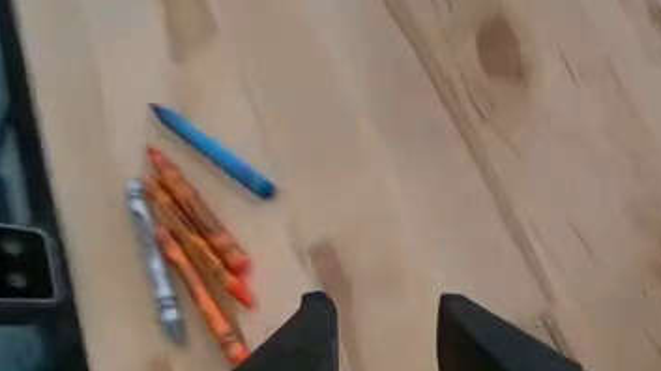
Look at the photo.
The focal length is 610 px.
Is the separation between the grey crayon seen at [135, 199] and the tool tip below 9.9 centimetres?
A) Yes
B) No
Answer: B
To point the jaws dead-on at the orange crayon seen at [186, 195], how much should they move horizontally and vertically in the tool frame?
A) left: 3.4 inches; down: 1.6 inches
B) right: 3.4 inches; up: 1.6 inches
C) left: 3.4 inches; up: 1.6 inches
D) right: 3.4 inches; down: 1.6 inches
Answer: A
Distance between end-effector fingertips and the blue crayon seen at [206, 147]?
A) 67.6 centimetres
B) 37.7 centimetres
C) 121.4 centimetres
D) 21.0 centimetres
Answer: D
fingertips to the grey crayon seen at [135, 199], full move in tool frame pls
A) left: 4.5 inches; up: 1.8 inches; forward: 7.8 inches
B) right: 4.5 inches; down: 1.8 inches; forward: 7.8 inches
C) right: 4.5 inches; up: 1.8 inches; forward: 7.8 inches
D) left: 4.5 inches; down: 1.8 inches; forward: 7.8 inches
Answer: D
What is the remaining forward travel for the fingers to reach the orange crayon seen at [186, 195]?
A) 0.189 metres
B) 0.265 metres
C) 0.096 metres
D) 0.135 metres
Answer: A
